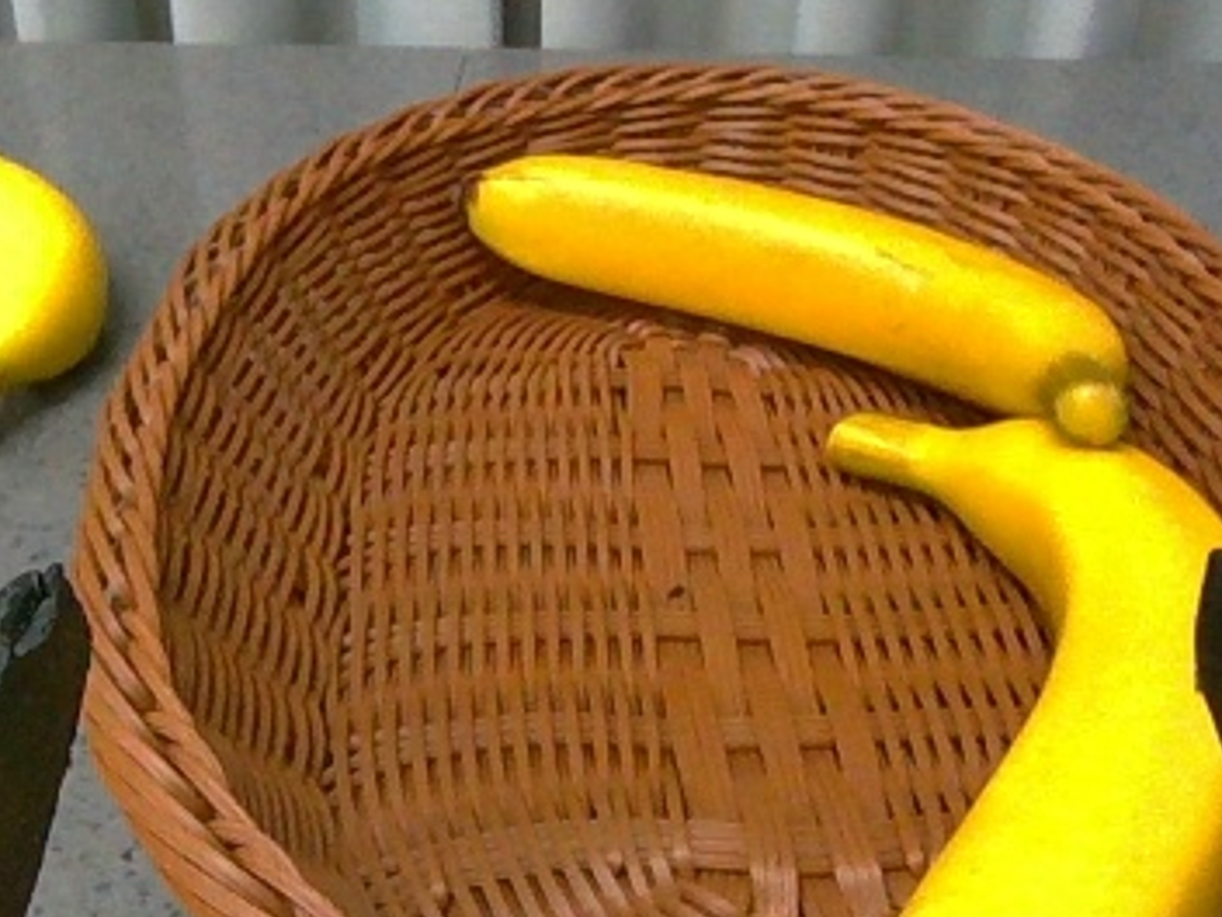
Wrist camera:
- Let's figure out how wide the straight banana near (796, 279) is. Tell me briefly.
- Maybe 1.6 inches.
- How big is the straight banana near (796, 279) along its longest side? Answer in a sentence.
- It's 7.0 inches long.
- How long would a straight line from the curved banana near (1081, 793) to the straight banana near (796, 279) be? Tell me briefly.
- Approximately 6.9 inches.
